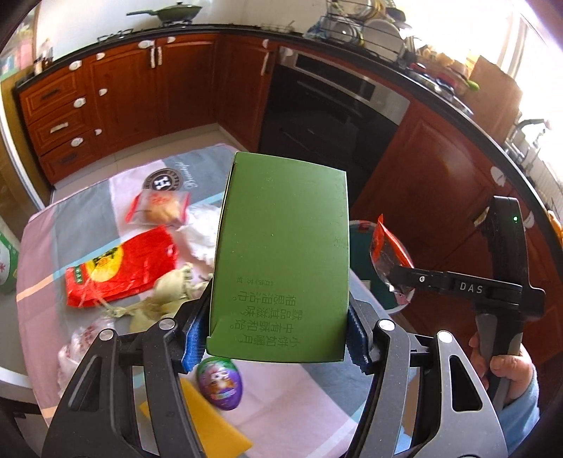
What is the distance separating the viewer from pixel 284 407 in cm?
19.6

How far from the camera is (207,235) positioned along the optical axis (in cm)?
29.0

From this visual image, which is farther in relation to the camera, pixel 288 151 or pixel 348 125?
pixel 288 151

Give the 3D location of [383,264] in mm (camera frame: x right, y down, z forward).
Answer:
(119, 39, 217)

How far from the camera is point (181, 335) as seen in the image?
6.8 centimetres

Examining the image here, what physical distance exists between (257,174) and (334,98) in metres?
0.703

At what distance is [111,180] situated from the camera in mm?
352

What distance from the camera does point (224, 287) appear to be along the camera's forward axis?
83 mm

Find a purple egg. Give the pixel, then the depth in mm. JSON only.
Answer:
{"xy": [220, 384], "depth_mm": 186}

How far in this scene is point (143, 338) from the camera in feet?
0.197

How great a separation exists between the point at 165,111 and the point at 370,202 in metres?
1.225

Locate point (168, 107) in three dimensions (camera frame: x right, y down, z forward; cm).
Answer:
(-64.4, -73.0, 104.4)

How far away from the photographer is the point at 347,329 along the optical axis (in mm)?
84

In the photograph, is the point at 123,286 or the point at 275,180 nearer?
the point at 275,180

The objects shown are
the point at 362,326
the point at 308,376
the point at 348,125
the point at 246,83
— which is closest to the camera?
the point at 362,326

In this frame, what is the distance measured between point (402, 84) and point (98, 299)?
0.790m

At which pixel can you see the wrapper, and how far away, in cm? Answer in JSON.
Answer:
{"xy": [387, 247], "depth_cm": 21.4}

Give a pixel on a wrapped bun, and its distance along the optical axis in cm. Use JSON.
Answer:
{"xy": [158, 208], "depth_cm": 30.3}

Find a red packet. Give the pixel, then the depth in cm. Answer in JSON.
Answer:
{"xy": [123, 264], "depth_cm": 25.7}

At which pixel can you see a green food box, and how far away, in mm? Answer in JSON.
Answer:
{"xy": [282, 254], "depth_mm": 90}

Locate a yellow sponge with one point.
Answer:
[215, 426]

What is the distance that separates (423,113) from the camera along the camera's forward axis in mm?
415

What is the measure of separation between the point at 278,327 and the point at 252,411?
8.19 inches
